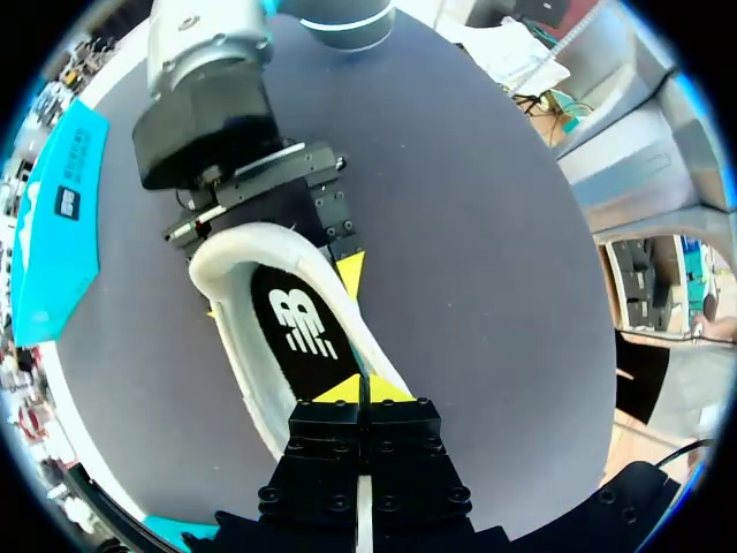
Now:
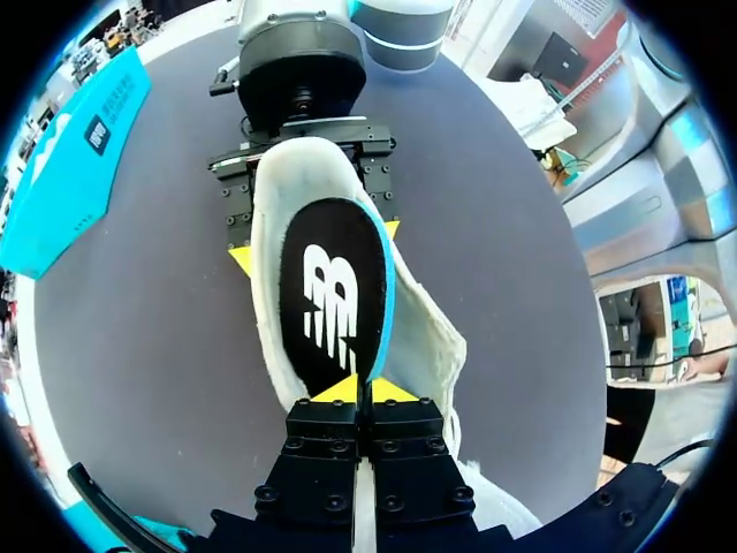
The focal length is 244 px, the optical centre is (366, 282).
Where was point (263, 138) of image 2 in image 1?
[205, 197]
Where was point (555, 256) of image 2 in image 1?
[555, 233]
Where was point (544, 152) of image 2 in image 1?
[538, 96]
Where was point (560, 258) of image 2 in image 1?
[560, 234]
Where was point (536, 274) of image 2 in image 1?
[533, 259]
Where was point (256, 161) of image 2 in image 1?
[205, 225]
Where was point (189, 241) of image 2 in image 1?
[178, 292]
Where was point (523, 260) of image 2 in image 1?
[517, 247]
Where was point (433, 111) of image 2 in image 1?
[400, 86]
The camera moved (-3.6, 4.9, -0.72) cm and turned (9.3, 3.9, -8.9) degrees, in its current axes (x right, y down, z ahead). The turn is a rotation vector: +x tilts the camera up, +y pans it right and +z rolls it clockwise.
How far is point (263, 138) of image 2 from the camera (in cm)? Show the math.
Same point in image 1: (205, 197)
Lens distortion: too large to triangulate
Estimated depth ≈ 13.7 cm
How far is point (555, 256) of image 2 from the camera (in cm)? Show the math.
Same point in image 1: (555, 233)
Lens distortion: too large to triangulate
Estimated depth ≈ 25.4 cm
